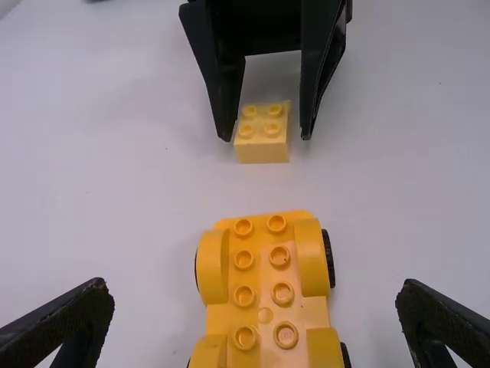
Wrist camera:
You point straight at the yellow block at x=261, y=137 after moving 1 centimetre right and 2 centimetres up.
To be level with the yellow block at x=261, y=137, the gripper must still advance 11 centimetres.
